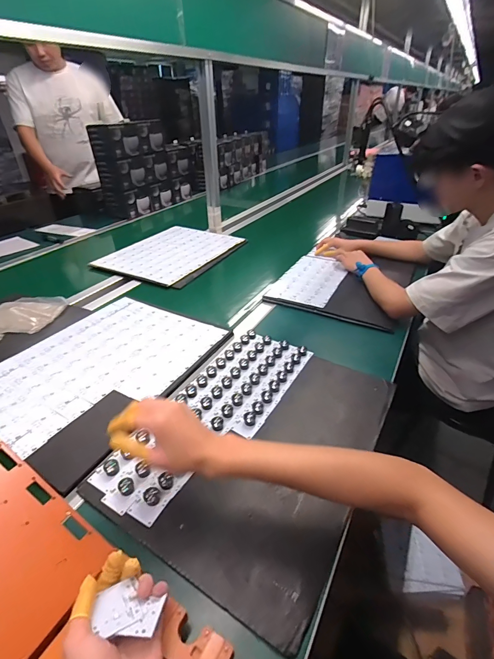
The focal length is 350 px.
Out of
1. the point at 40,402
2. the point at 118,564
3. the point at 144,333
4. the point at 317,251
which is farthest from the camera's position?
the point at 317,251

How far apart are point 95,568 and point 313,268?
0.934 m

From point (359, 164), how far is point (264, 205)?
21.05 inches

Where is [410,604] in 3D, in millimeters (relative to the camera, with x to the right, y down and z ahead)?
(387, 651, 819)

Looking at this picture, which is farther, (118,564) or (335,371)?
(335,371)

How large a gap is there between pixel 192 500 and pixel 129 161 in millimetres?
1530

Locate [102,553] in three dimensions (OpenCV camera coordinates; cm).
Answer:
(-16.7, 25.9, 40.1)

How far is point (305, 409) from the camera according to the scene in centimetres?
64.0

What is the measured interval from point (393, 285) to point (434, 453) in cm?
94.5

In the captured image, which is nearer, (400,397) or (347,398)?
(347,398)

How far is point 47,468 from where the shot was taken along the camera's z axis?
0.528 metres

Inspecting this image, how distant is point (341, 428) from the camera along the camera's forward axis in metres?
0.595

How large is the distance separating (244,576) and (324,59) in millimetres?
2324

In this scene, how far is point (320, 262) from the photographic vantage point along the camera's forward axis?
1140mm

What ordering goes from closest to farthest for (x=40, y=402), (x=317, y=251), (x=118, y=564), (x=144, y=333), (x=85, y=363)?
(x=118, y=564) → (x=40, y=402) → (x=85, y=363) → (x=144, y=333) → (x=317, y=251)

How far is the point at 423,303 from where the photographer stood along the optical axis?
0.800m

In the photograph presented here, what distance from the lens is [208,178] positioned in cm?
133.9

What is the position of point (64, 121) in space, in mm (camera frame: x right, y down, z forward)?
(-936, -1064, 1774)

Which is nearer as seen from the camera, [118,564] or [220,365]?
[118,564]

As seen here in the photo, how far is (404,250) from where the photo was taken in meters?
1.186

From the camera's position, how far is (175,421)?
43.9cm

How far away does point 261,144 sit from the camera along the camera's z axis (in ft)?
7.806

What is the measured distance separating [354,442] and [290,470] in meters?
0.203
